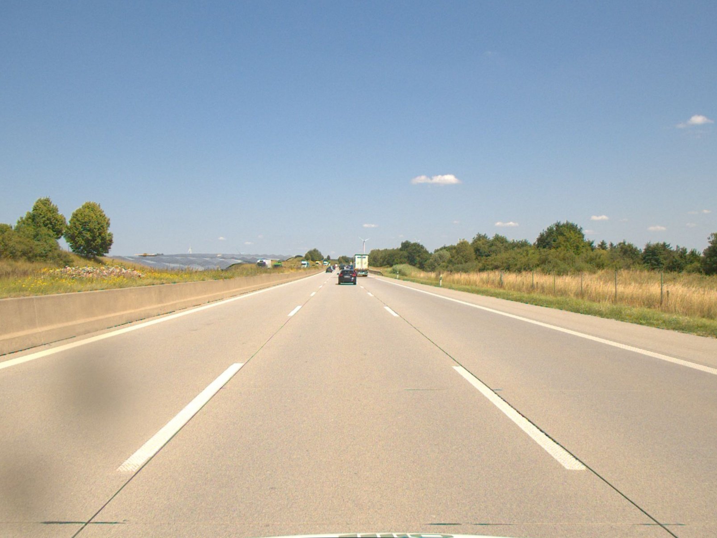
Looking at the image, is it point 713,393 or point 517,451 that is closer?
point 517,451

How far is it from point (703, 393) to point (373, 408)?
4.36m

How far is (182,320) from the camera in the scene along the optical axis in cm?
2111

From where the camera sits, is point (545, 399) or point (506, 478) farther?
point (545, 399)

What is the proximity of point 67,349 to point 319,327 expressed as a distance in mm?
7039

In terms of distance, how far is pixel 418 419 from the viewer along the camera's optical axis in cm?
756

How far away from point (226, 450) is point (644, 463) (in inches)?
136

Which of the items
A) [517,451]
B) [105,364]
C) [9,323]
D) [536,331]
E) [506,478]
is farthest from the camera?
[536,331]

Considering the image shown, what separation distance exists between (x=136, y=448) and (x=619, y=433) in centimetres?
446

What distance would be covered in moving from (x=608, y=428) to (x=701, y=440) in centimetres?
83

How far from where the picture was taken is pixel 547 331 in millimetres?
18304

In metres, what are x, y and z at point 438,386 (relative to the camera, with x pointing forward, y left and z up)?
(9.56, -1.05, -1.48)

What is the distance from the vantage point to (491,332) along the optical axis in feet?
58.1

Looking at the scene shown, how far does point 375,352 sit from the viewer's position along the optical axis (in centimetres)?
1347

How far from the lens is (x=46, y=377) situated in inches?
397

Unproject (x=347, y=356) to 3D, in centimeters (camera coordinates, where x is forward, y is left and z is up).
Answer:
(1273, 19, -147)

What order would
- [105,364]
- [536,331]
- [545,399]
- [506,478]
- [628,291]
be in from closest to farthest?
[506,478] < [545,399] < [105,364] < [536,331] < [628,291]

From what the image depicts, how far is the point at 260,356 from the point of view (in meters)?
12.7

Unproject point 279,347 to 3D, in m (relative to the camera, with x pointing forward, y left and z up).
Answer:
(14.21, 1.55, -1.46)

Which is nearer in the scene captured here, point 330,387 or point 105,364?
point 330,387

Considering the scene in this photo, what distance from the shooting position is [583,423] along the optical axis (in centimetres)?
733

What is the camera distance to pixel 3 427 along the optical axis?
6.97 metres

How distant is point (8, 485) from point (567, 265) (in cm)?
6694
